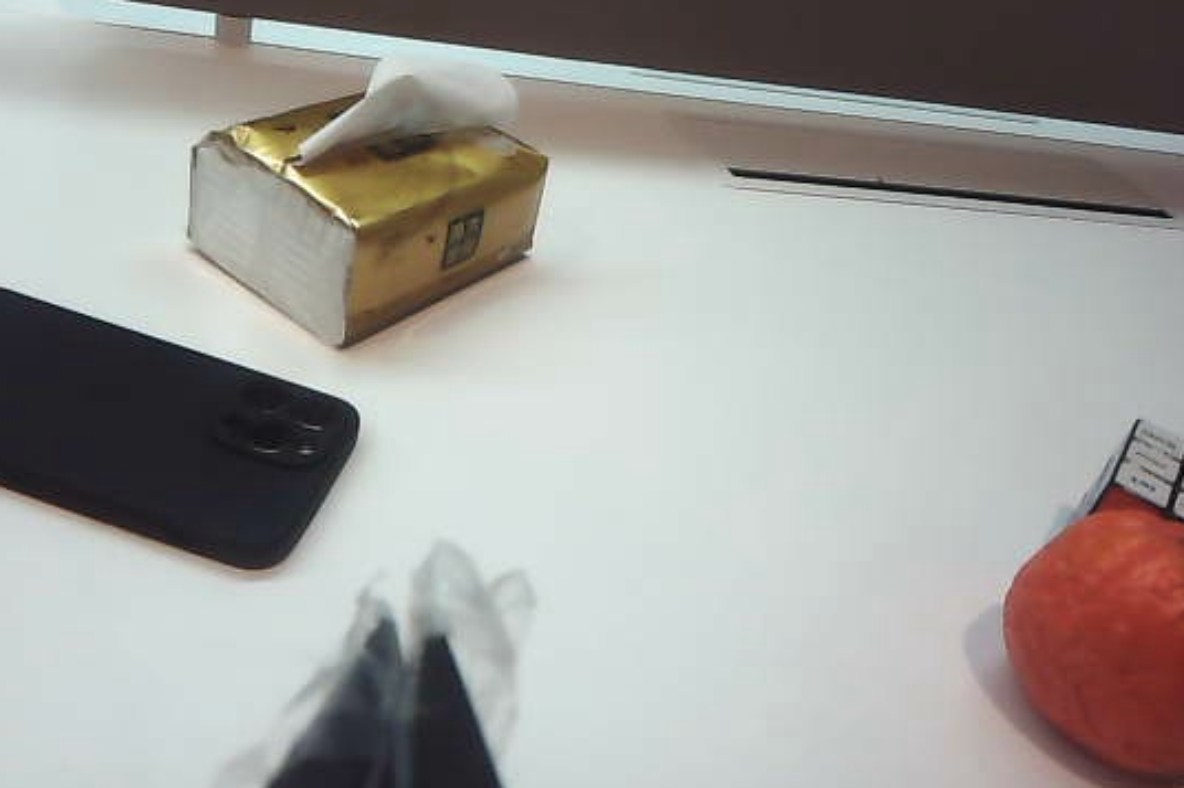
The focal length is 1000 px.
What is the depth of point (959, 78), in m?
0.791
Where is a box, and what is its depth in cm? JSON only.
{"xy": [367, 219], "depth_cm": 38.9}
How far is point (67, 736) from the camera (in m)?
0.253
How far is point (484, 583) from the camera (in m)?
0.322
